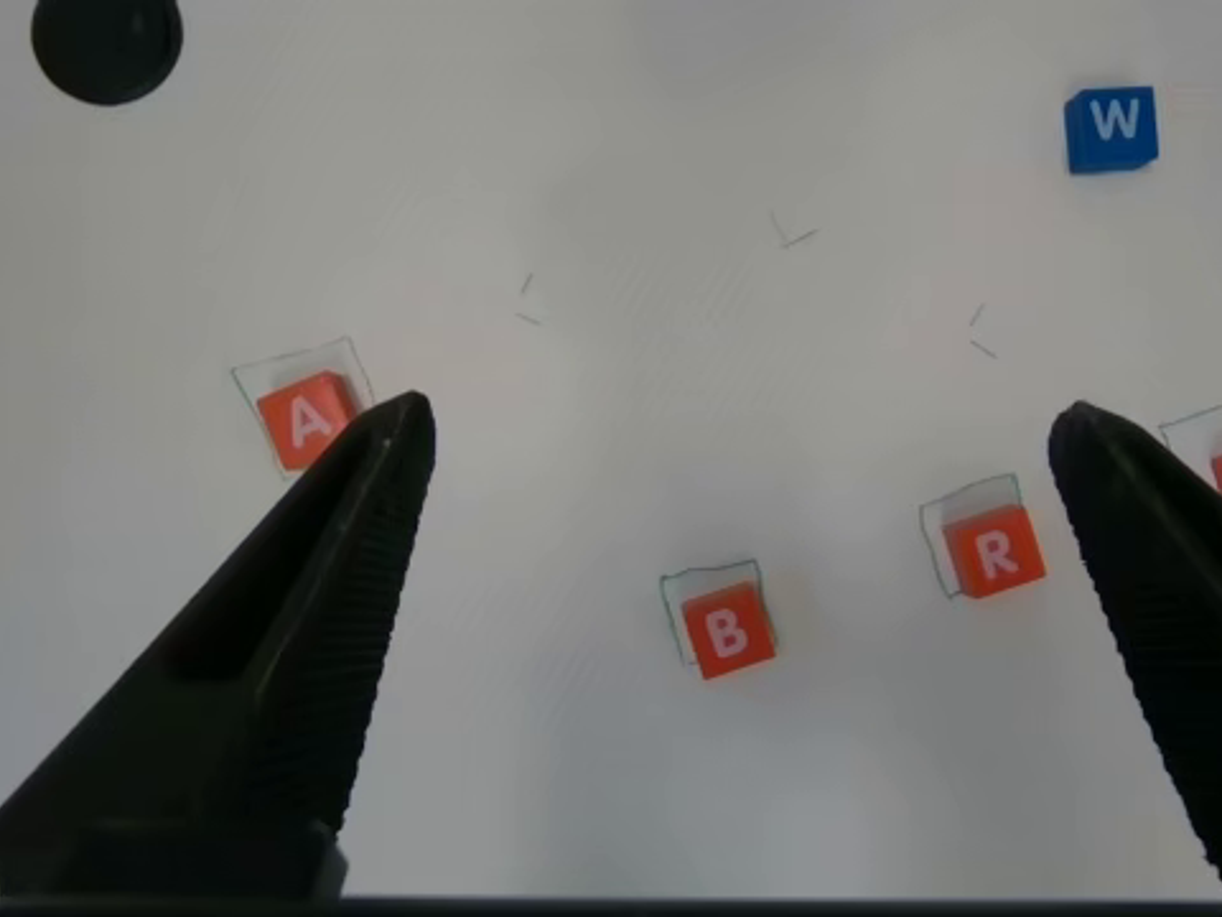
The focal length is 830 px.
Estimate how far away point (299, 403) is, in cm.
31.0
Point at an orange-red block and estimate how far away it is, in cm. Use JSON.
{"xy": [996, 556], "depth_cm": 31.9}
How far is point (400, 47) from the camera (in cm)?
32.9
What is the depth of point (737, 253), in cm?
33.2
